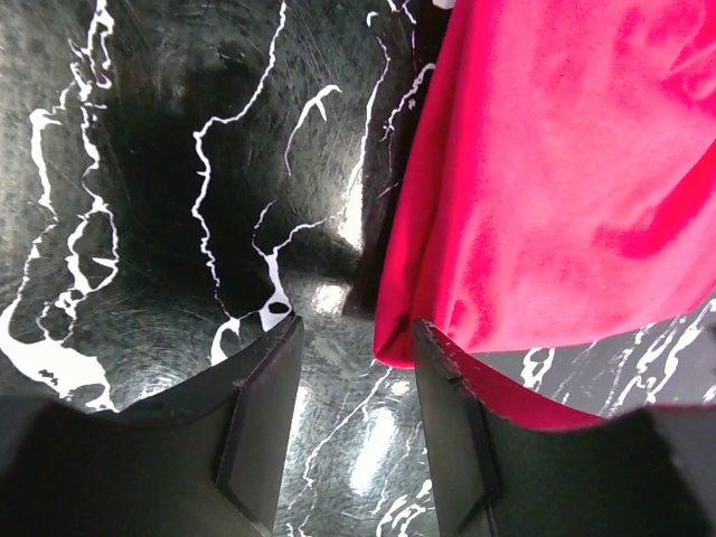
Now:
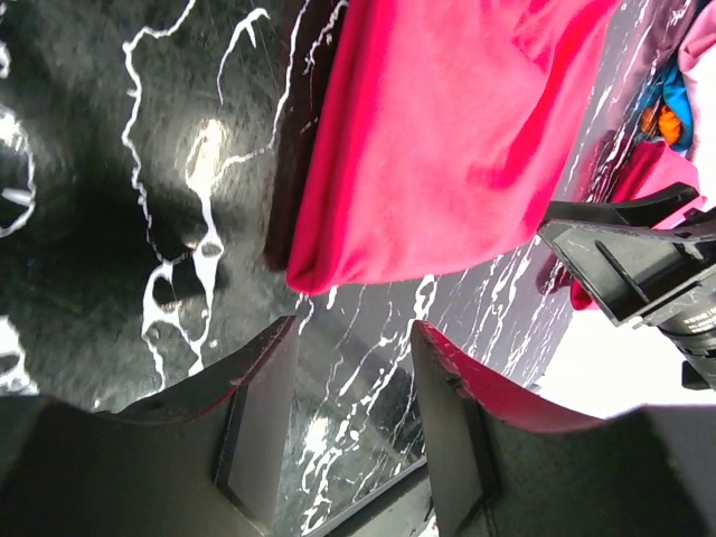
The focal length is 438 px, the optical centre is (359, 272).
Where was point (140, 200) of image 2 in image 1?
[209, 263]
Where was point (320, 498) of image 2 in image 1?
out of view
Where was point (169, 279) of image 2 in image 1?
[236, 332]
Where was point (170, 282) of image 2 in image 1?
[237, 335]
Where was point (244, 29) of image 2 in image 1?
[313, 106]
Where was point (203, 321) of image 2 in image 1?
hidden
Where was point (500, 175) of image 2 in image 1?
[643, 237]
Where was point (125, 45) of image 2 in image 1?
[196, 133]
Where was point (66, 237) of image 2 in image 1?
[143, 294]
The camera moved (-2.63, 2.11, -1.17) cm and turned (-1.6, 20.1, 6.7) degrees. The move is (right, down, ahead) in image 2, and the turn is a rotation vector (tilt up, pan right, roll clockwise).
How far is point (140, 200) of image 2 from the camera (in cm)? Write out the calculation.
Match in image 1: (209, 263)
Lens distortion: small
Corrected for the turn = (209, 263) rotated by (1.6, -20.1, -6.7) degrees = (4, 279)
Shift in x = 4 - 140 = -136 px
Pixels from centre = 4 - 359 = -355 px
Depth = (focal length · move right - pixels from centre · move ahead) / shift = (438 · (-2.63) - (-355) · (-1.17)) / (-136) = (-1151.94 - 415.35) / (-136) = -1567.29 / (-136) = 11.5 cm
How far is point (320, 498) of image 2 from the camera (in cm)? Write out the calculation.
Match in image 1: out of view, so can't triangulate
Estimated depth ≈ 28.4 cm
